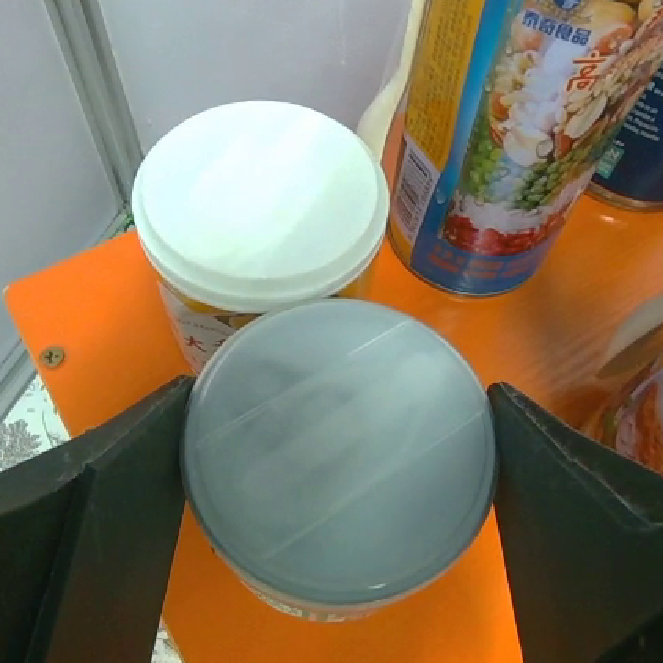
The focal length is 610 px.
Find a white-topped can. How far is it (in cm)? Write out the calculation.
Pixel: (261, 208)
Edges: (152, 267), (367, 150)
Apparent size = sqrt((367 - 152)^2 + (267 - 150)^2) = 245 px
Physical size: about 6.5 cm
Depth = focal length * physical size / apparent size = 610 * 6.5 / 245 = 16.2 cm
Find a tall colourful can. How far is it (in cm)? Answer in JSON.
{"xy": [520, 106], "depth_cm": 15.5}
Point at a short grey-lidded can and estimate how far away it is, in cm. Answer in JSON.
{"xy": [338, 404], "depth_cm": 13.1}
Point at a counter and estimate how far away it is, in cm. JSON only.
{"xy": [96, 341], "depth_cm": 21.1}
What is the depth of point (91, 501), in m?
0.089
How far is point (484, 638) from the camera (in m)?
0.175
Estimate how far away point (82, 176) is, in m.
0.603
